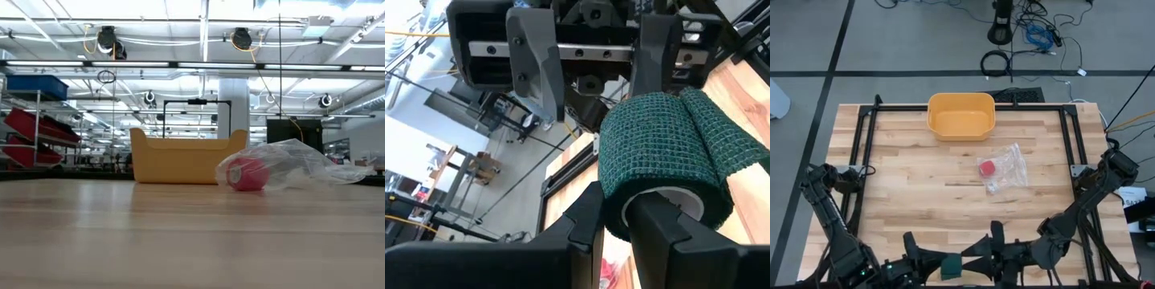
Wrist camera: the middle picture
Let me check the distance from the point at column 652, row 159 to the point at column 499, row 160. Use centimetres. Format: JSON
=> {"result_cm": 535}
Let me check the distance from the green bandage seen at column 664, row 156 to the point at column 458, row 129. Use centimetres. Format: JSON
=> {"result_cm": 543}
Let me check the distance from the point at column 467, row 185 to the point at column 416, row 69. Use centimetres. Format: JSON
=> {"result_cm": 215}
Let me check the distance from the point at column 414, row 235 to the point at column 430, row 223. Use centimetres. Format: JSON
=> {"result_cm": 16}
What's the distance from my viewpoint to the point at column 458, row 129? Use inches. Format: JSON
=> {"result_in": 198}
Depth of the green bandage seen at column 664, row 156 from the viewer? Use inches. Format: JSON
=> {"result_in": 3}
